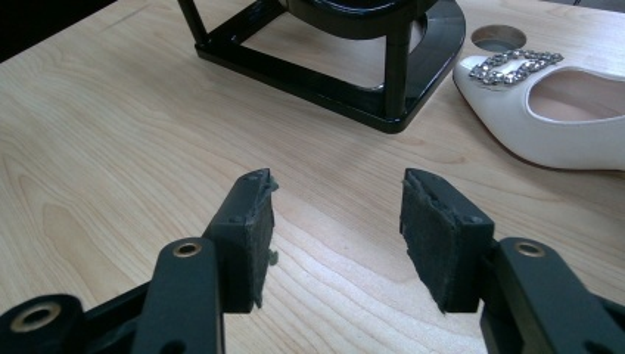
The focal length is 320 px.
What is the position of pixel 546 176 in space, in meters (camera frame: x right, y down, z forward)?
(0.162, 0.000, 0.220)

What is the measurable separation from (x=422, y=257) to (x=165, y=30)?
47.1 centimetres

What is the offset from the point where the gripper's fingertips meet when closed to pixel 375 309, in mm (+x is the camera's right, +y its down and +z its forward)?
(28, 71, 74)

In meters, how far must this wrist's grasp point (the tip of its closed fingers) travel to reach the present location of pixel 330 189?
0.13

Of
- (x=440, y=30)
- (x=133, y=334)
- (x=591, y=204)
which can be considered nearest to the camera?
(x=133, y=334)

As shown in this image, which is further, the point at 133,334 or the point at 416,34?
the point at 416,34

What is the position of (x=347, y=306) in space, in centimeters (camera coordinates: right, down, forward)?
(2.1, 7.7, 18.9)

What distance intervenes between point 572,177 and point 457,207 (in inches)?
7.89

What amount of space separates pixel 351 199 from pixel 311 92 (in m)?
0.12

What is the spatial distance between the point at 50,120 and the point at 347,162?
1.091 ft

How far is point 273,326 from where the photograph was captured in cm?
18.9

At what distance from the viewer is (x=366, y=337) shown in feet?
0.58

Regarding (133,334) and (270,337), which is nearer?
(133,334)

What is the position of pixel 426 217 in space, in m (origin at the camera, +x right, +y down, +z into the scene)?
(0.030, 0.011, 0.083)

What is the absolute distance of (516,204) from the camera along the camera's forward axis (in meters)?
0.21

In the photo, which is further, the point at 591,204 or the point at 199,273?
the point at 591,204

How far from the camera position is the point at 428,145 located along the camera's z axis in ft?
0.82

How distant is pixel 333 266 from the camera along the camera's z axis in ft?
0.67

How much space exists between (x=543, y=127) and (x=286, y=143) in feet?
0.60

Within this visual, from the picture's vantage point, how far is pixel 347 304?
190 mm

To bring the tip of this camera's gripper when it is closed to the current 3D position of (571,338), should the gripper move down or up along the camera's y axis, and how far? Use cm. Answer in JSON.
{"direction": "down", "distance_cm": 1.7}

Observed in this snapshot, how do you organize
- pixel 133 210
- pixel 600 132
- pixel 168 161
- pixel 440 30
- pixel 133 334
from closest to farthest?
pixel 133 334 → pixel 600 132 → pixel 133 210 → pixel 168 161 → pixel 440 30

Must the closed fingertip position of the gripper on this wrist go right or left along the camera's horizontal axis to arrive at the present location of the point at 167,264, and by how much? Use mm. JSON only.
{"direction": "left", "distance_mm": 37}

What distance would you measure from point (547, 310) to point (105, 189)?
1.022 feet

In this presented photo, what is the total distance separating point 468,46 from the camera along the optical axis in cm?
31.7

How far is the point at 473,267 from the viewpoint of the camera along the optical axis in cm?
7.2

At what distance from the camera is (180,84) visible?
352 mm
